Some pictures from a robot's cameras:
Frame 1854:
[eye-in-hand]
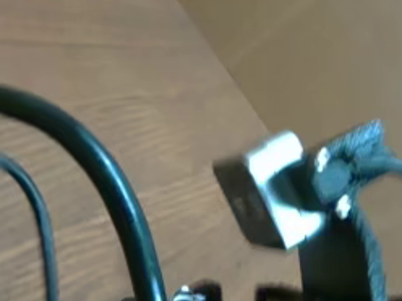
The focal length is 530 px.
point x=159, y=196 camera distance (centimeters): 59
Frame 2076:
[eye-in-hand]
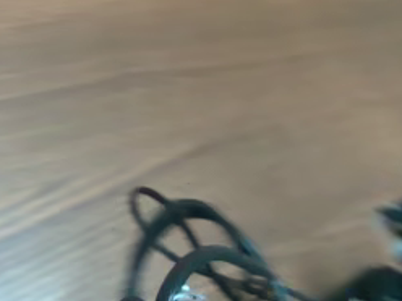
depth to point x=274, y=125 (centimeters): 59
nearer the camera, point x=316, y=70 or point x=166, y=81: point x=166, y=81
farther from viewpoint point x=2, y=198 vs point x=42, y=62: point x=42, y=62
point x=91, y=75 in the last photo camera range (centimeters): 52
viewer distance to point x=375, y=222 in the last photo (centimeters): 57
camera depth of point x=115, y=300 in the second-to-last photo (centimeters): 45
